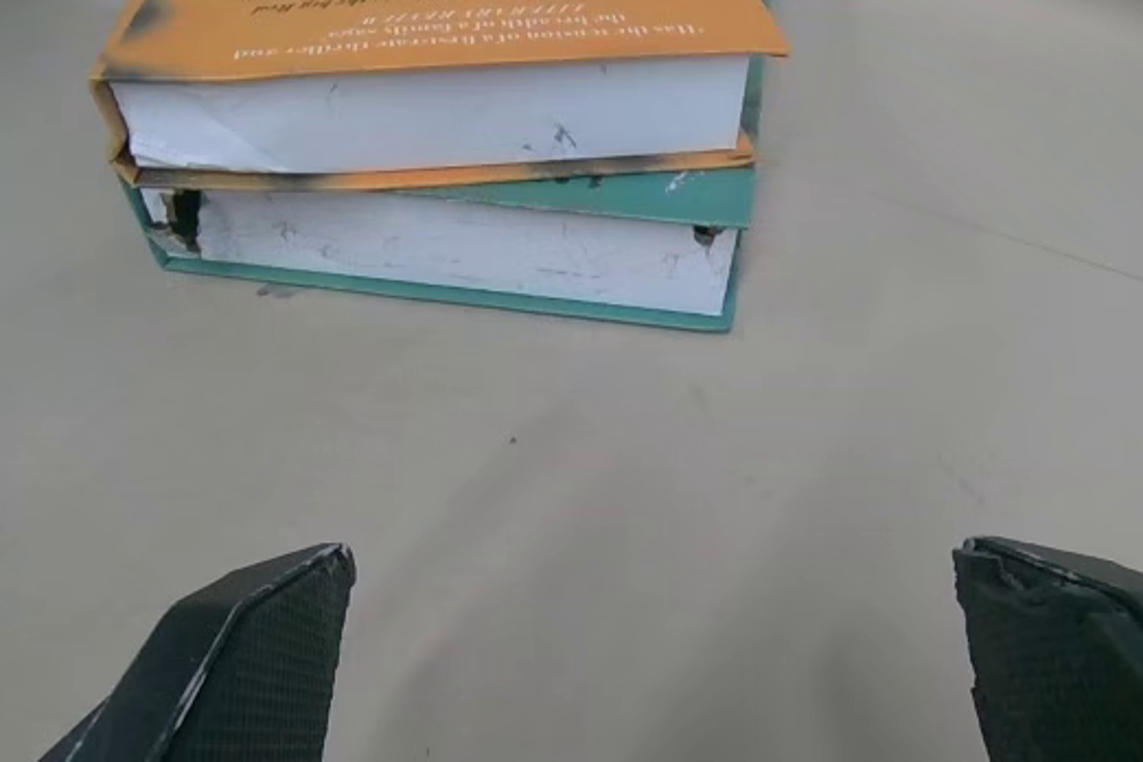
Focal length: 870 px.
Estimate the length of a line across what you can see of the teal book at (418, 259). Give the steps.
True size ≈ 15.4 cm
Endpoints: (165, 267), (739, 249)
Size in pixels = √((739 − 165)² + (267 − 249)²) = 574 px
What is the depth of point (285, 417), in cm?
20.0
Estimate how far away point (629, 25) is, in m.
0.202
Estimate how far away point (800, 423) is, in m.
0.197
